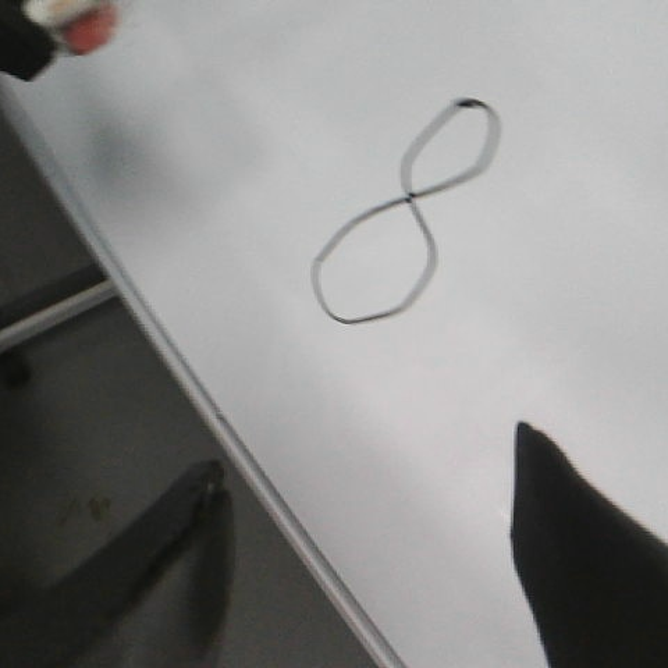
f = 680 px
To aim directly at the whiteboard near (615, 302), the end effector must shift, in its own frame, down.
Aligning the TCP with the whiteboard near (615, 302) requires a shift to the right.
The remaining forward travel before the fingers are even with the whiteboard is 0.202 m.
